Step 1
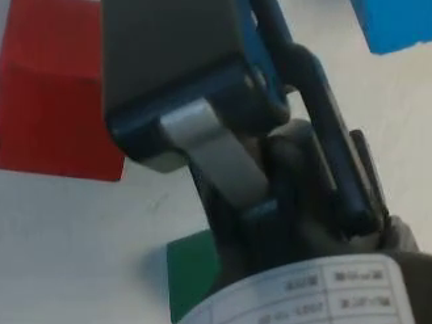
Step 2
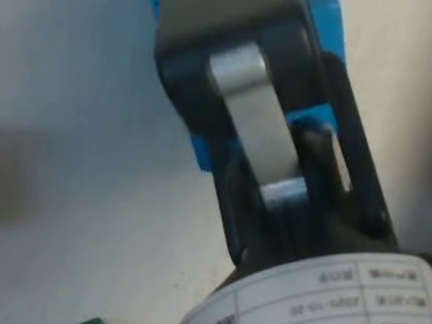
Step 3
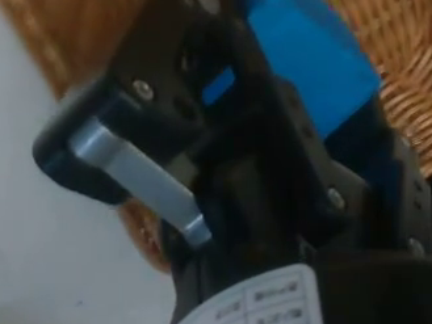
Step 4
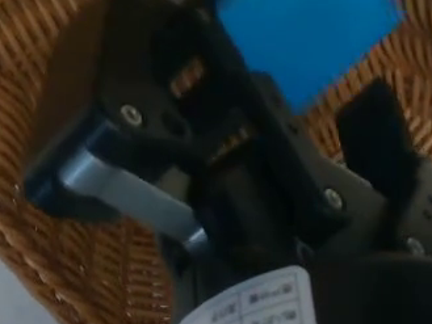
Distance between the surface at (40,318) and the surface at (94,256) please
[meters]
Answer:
0.088
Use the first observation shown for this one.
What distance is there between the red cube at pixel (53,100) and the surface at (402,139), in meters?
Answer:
0.172
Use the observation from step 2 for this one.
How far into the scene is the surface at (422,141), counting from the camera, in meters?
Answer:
0.331
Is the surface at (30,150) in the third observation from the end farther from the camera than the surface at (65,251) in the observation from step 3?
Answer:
no
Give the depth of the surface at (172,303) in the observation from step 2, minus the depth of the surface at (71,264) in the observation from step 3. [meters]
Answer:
-0.078
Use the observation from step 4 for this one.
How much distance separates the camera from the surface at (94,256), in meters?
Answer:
0.331
